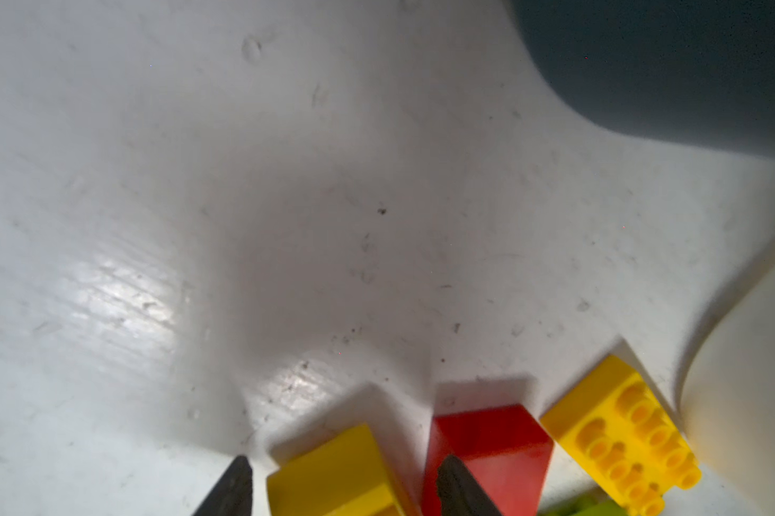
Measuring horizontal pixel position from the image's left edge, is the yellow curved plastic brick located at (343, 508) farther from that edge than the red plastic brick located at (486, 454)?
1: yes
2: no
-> 2
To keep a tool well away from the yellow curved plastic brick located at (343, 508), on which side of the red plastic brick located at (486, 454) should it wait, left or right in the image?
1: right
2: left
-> 1
